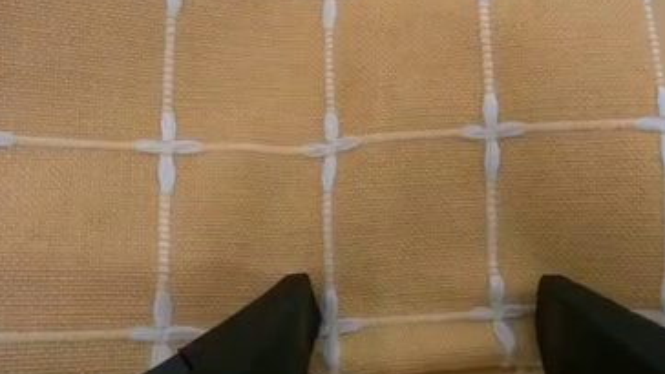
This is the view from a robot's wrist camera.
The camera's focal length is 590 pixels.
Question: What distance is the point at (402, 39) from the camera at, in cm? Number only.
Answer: 13

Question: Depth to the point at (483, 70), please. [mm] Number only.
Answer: 119

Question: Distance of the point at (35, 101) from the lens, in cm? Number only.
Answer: 12

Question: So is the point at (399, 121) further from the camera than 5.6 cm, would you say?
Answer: yes

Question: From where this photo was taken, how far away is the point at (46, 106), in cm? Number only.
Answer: 12

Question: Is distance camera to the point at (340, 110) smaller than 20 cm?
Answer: yes

